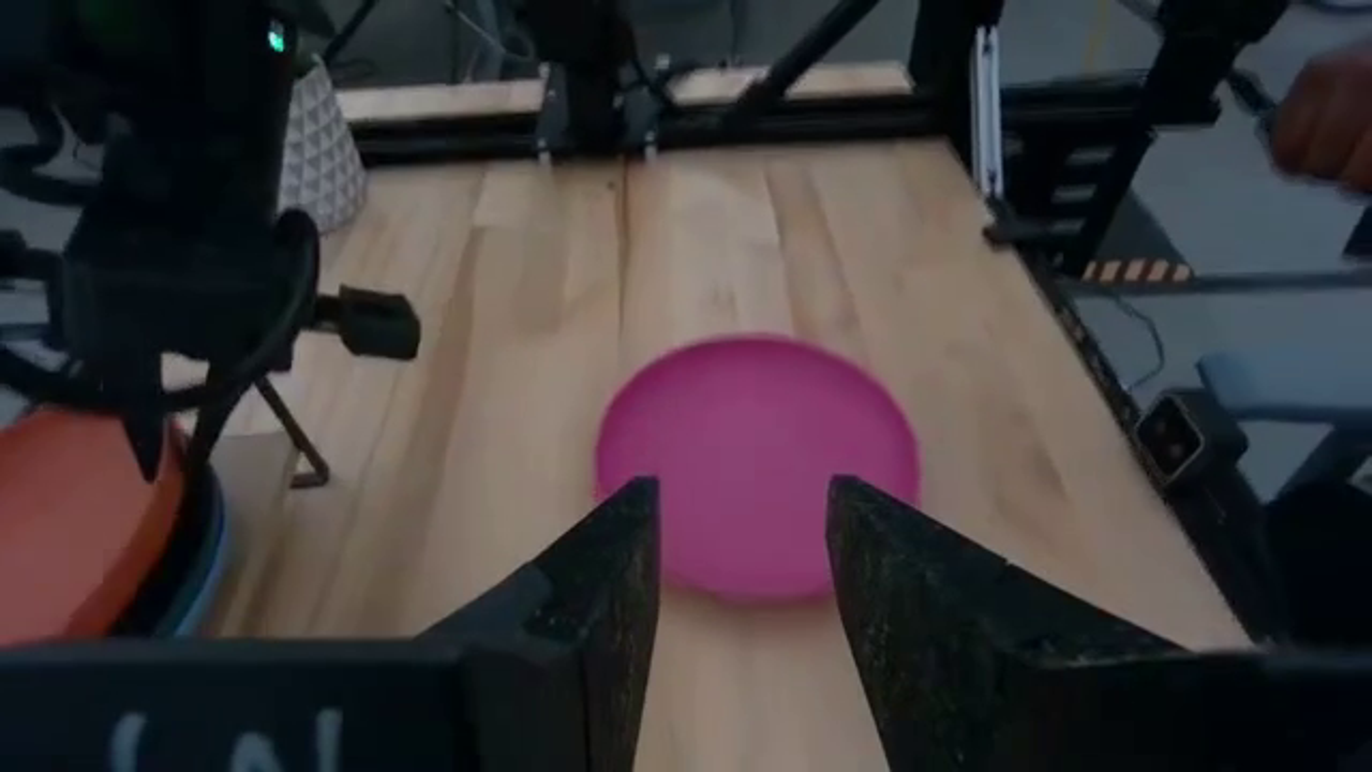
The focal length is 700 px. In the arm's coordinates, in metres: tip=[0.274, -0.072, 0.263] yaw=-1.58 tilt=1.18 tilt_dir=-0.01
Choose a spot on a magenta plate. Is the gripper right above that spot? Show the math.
Magenta plate: at (753, 464)
Spot straight below the gripper: below the image
Gap right in the image ~ 0.029 m
Gap up in the image ~ 0.234 m
Image right, in the arm's axes = (cos(yaw), sin(yaw)) = (cos(-1.58), sin(-1.58)) = (-0.009, -1.000)
Image up, in the arm's axes = (-sin(yaw), cos(yaw)) = (1.000, -0.009)
Move = gap right * image right + gap up * image up = 0.029 * (-0.009, -1.000) + 0.234 * (1.000, -0.009) = (0.234, -0.031) m
Goal = tip + move = (0.274, -0.072) + (0.234, -0.031) = (0.508, -0.103) m
Distance to move = sqrt(0.234**2 + (-0.031)**2) = 0.236 m
Lined up (within 0.02 m)? 0.236 >= 0.02, so no
